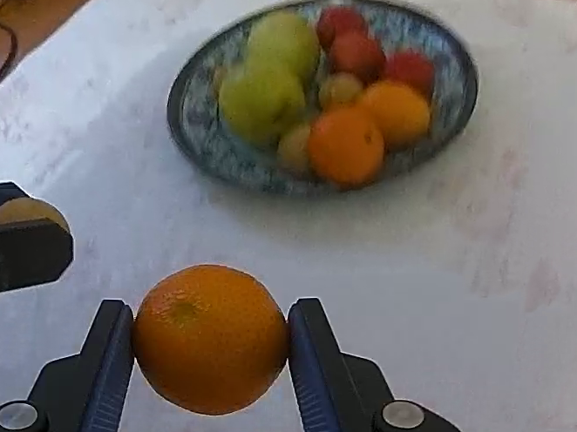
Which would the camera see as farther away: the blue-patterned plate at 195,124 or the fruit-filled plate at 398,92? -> blue-patterned plate
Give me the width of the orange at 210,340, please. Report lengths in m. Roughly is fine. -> 0.03
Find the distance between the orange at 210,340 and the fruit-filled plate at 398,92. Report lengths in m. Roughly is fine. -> 0.18
